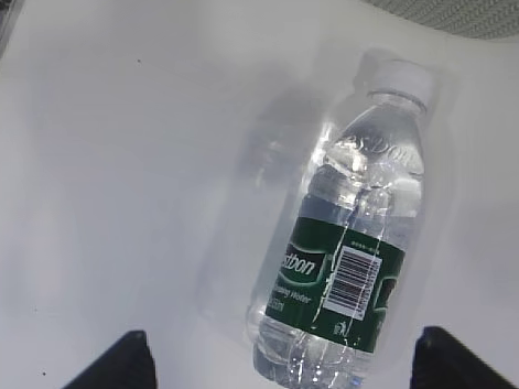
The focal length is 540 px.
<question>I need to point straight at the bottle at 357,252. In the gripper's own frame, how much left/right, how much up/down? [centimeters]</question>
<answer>Move 3.9 cm to the right and 4.3 cm down.</answer>
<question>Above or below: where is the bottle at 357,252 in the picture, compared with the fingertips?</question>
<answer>In the picture, the bottle at 357,252 is above the fingertips.</answer>
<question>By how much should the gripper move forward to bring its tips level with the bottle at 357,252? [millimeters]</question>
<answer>It's 130 mm.</answer>
